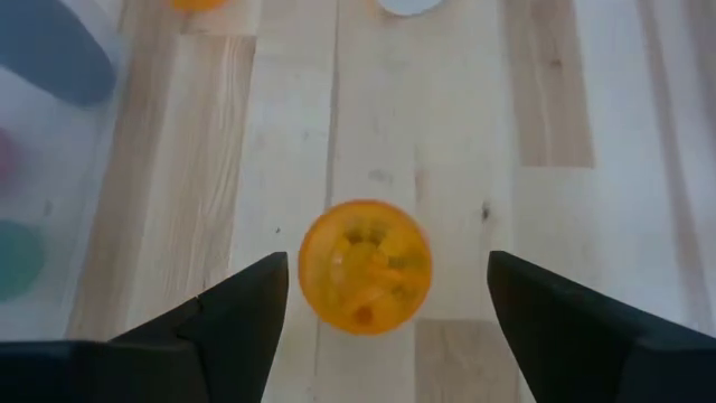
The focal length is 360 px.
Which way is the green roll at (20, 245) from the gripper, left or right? Left
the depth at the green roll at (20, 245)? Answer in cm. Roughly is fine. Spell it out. Eighteen centimetres
